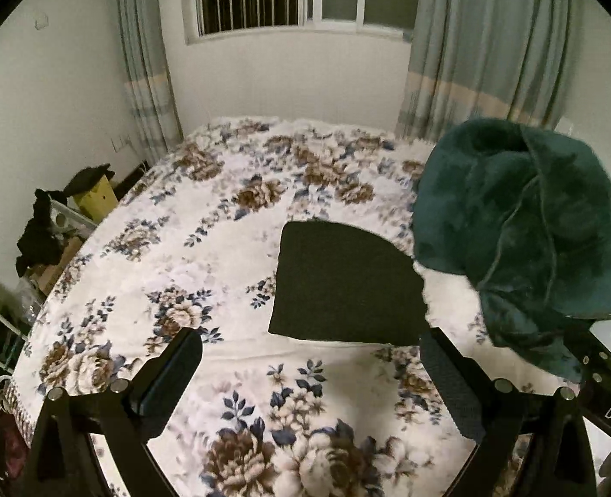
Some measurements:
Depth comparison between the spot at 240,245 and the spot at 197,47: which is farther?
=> The spot at 197,47 lies farther out.
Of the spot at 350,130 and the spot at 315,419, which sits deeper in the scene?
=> The spot at 350,130 is more distant.
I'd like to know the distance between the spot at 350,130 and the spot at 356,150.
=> The distance is about 19.0 centimetres.
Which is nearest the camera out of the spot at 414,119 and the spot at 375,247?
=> Looks like the spot at 375,247.
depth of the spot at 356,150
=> About 102.6 centimetres from the camera.
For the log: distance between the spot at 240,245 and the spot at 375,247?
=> Straight line: 36.6 centimetres.
